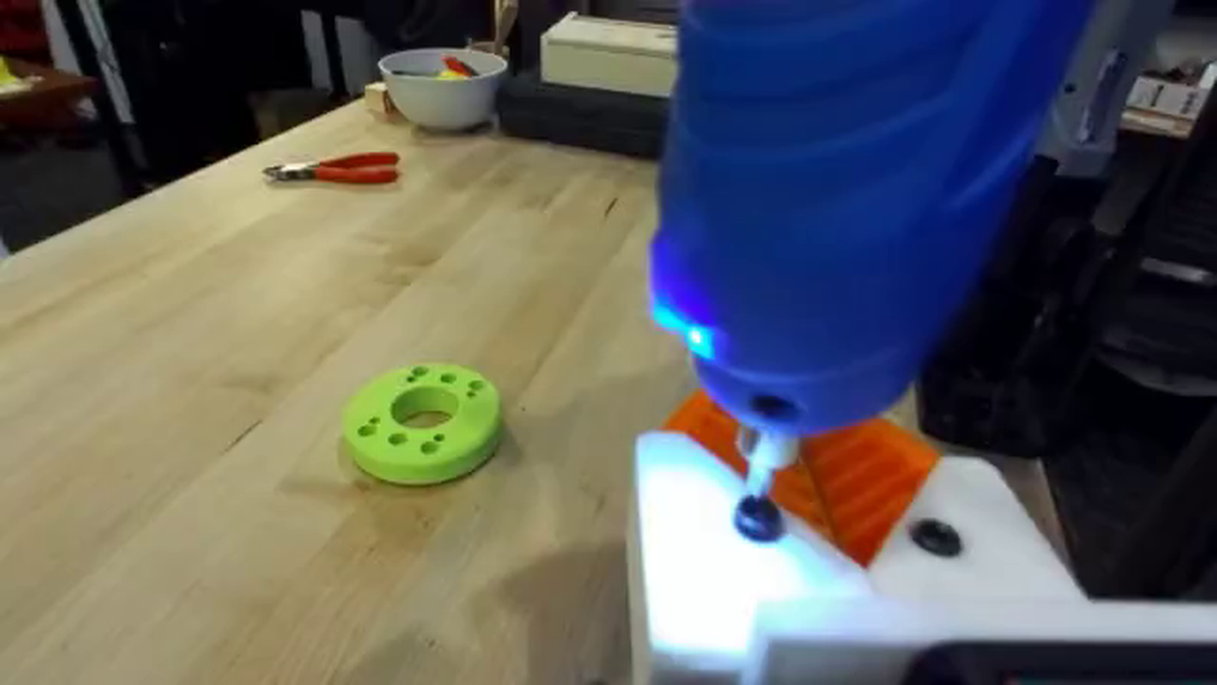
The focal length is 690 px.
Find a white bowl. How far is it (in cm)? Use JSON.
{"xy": [449, 105], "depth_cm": 80.5}
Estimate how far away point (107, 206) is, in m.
2.645
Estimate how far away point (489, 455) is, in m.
0.396
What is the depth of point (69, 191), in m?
2.746
